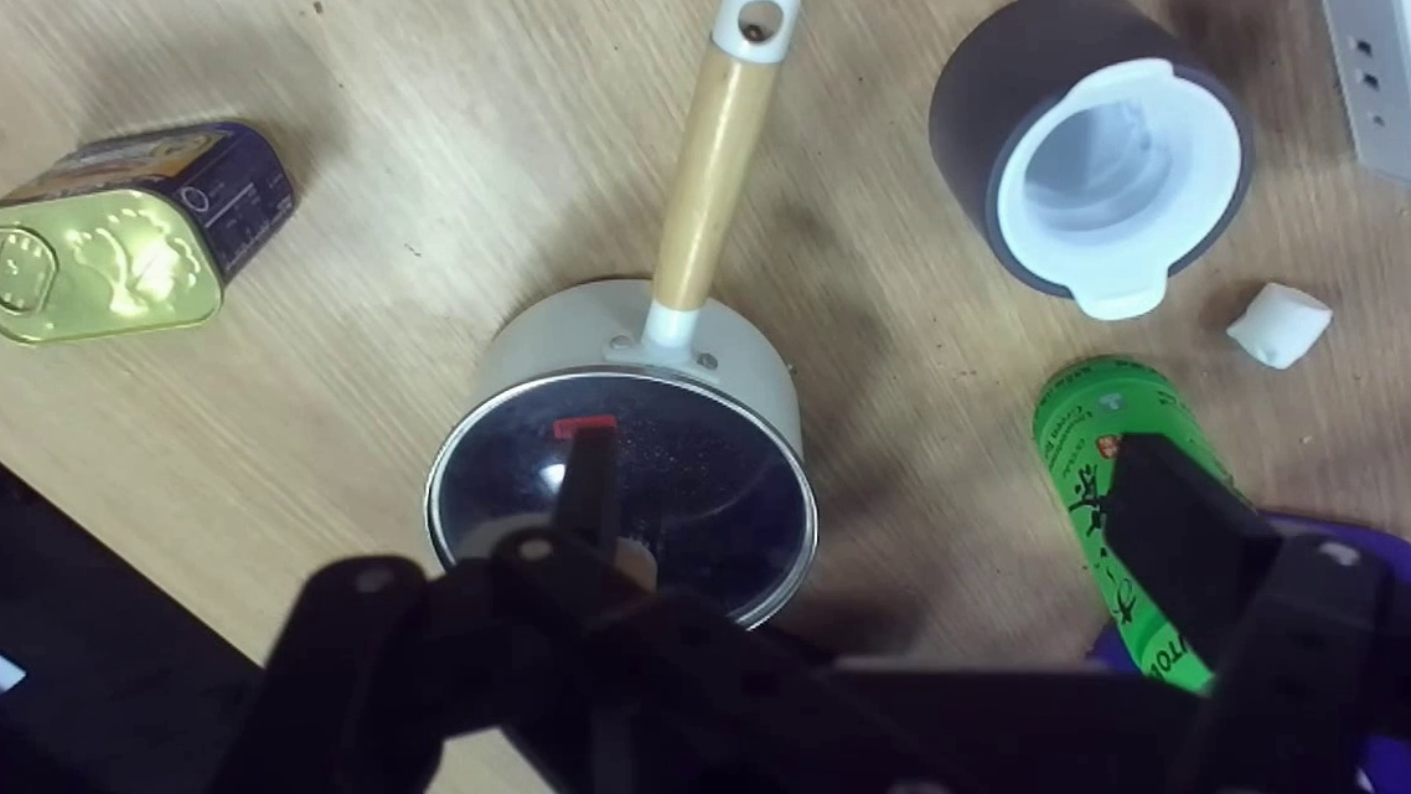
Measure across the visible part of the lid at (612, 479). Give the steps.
Real size: about 15.8 cm
Edge pixels: (444, 446), (814, 520)
Size in pixels = sqrt((814 - 444)^2 + (520 - 446)^2) = 377 px
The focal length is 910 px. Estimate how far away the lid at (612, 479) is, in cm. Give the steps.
Distance from the camera = focal length * real size / size in pixels = 910 * 15.8 / 377 = 38.1 cm
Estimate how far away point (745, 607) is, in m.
0.416
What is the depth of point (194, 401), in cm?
48.0
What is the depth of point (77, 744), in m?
1.976
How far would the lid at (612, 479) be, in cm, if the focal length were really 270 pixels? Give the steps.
Distance from the camera = focal length * real size / size in pixels = 270 * 15.8 / 377 = 11.3 cm
